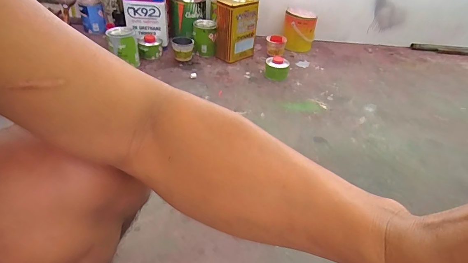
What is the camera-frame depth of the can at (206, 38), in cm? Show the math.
Opposite edges: (205, 19), (203, 56)
Physical span across the line of sight ≈ 16.8 cm
Apparent span = √((205 − 203)² + (56 − 19)²) = 37 px
Focal length ≈ 310 px
Depth = focal length × physical span / apparent span = 310 × 16.8 / 37 = 140.8 cm
